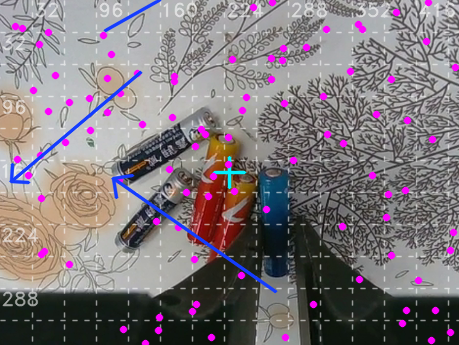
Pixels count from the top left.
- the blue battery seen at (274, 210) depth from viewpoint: 13.8 cm
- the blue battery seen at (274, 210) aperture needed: 1.0 cm
